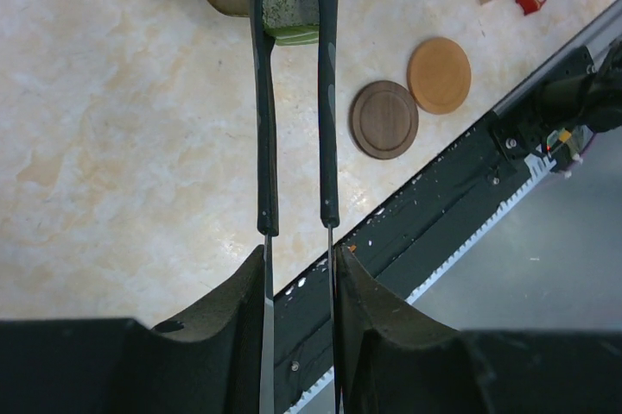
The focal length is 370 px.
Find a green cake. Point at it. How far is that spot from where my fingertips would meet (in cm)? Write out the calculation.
Where the fingertips would meet: pixel (302, 255), depth ≈ 14.9 cm
Green cake: pixel (293, 34), depth ≈ 15.3 cm
Ahead = object depth − fingertip depth = 15.3 − 14.9 = 0.4 cm
Right of the fingertips ≈ -0.4 cm
Down from the fingertips ≈ -9.0 cm
Total distance = √(ahead² + right² + down²) = √(0.4² + (-0.4)² + (-9.0)²) = 9.0 cm
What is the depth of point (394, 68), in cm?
43.4
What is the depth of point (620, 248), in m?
0.603
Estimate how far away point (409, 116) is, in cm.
44.2
